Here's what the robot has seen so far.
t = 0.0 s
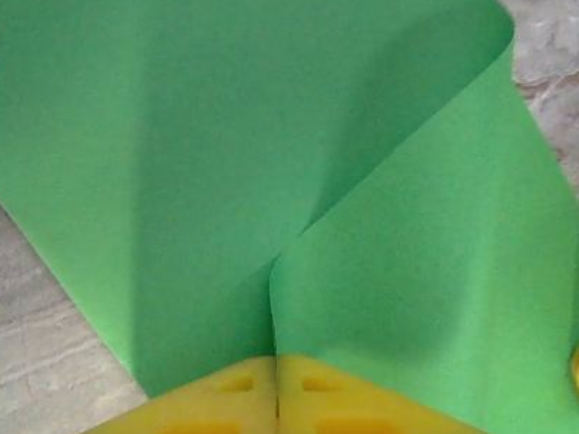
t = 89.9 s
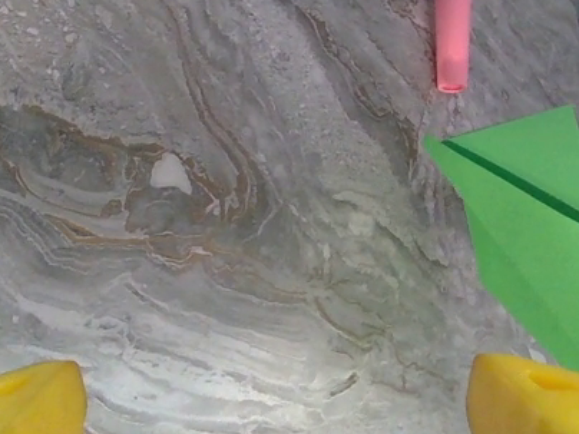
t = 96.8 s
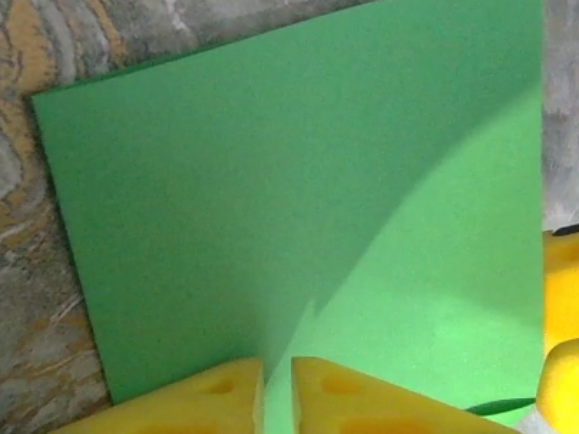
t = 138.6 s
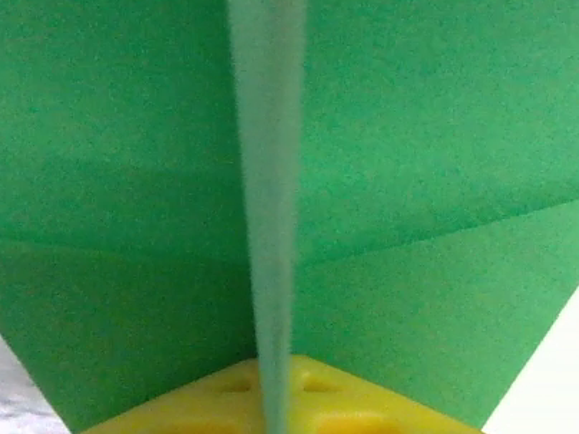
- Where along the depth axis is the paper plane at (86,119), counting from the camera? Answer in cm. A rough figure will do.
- 7 centimetres
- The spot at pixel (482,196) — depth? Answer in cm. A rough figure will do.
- 8 centimetres
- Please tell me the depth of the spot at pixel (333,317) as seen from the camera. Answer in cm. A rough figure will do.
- 8 centimetres
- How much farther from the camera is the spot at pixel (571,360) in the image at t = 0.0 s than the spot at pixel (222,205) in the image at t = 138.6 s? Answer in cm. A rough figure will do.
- 5 centimetres
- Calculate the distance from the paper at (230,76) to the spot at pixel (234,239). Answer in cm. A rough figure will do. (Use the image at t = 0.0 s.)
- 3 centimetres
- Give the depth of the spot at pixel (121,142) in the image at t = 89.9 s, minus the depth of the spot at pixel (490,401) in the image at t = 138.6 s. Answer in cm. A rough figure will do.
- 14 centimetres
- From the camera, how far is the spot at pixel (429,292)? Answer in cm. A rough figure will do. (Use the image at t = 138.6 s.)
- 8 centimetres
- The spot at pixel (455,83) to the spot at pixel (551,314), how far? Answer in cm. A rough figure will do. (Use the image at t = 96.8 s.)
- 7 centimetres
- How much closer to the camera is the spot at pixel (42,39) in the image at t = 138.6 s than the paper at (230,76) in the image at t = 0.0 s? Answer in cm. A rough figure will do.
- 3 centimetres
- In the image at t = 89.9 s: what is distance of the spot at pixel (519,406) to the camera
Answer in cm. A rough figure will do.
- 8 centimetres
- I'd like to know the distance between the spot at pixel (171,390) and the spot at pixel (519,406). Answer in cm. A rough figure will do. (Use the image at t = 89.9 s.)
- 18 centimetres
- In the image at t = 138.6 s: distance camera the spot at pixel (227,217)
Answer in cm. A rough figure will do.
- 8 centimetres
